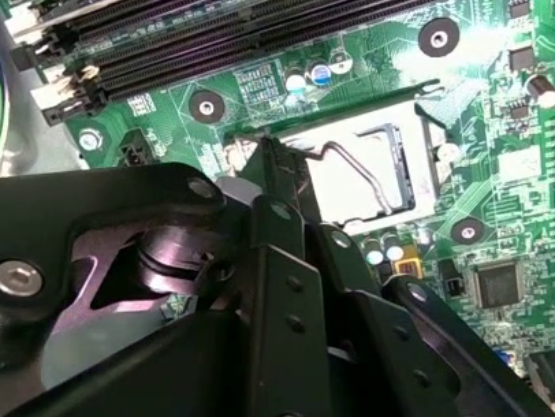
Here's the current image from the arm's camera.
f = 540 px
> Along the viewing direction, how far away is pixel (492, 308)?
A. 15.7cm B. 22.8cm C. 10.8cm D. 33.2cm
B
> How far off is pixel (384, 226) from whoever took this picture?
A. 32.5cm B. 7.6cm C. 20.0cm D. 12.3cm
C
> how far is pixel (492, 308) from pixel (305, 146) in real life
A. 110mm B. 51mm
A
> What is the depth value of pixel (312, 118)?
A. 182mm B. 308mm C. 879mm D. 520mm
A
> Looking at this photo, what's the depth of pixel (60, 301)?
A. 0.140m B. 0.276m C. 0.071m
C
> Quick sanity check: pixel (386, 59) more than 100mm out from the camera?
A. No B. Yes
B
